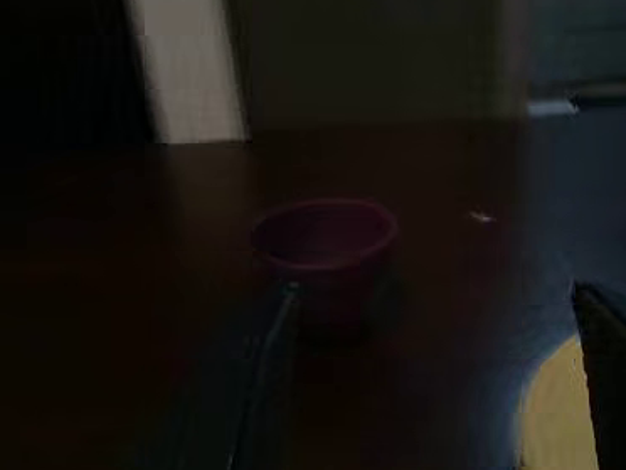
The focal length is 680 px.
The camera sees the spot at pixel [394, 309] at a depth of 44.1 cm.
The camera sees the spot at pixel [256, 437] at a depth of 8.0 cm.
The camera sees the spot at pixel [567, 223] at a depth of 51.5 cm.
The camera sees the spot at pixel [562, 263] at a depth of 46.2 cm.
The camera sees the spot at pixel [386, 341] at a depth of 41.1 cm.
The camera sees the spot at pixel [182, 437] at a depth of 7.6 cm.
